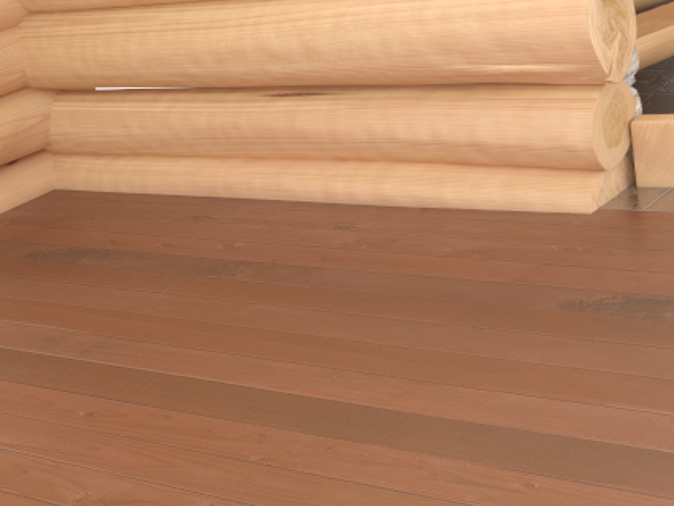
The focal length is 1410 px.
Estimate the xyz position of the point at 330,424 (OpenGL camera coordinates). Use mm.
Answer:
(-18, -493, -4029)

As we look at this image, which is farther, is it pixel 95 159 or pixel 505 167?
pixel 95 159

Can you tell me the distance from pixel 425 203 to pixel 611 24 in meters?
1.07

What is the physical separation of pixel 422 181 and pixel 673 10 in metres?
1.57

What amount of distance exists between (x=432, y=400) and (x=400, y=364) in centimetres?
31

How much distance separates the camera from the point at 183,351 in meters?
4.77

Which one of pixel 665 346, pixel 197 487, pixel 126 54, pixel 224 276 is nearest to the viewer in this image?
pixel 197 487

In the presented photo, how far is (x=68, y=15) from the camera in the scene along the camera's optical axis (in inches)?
271

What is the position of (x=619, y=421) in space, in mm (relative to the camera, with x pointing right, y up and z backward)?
(754, -449, -3738)

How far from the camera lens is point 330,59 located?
233 inches

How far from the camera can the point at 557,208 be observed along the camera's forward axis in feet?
17.9

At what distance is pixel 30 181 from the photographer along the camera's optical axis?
7130mm

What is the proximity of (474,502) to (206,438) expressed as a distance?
95cm

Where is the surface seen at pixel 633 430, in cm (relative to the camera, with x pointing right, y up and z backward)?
(78, -47, -367)

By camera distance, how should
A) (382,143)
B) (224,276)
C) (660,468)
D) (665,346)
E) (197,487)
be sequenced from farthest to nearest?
(382,143)
(224,276)
(665,346)
(197,487)
(660,468)

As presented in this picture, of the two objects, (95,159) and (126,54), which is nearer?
(126,54)

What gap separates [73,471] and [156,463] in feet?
0.82

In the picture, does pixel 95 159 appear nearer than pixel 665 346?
No

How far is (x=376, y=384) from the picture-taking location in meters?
4.23

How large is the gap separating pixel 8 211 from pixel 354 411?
3.40 meters

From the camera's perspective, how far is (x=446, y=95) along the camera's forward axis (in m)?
5.75

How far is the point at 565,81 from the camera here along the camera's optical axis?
5.42 m

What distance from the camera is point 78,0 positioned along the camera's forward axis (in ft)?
22.1
